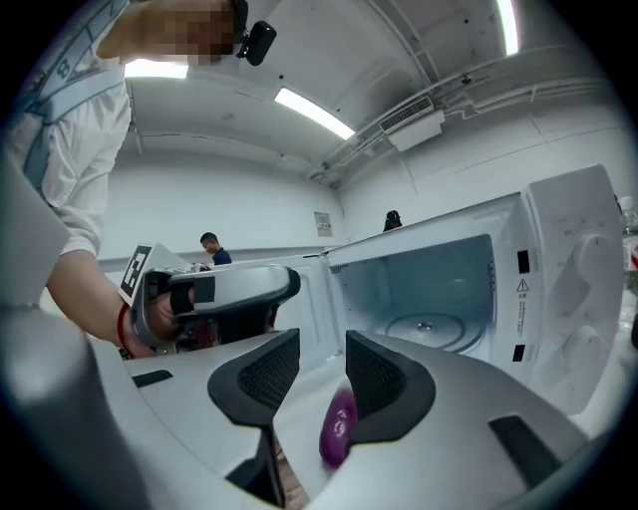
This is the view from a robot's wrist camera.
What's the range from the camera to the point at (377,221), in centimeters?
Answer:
298.7 cm
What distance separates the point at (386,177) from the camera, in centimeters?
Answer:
270.4 cm
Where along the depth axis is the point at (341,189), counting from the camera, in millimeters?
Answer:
3536 mm
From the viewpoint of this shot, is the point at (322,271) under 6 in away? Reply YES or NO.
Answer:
NO
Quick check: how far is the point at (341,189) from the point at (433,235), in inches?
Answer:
148.1 in
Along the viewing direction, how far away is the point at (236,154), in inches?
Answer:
81.9 in
